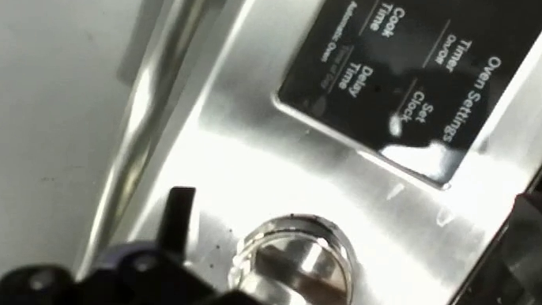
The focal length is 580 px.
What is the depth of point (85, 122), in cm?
118.0
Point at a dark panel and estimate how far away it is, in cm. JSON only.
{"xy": [400, 23], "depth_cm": 22.0}
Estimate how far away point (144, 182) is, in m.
0.26
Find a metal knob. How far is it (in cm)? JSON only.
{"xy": [297, 264], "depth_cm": 22.5}
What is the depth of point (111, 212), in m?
0.36
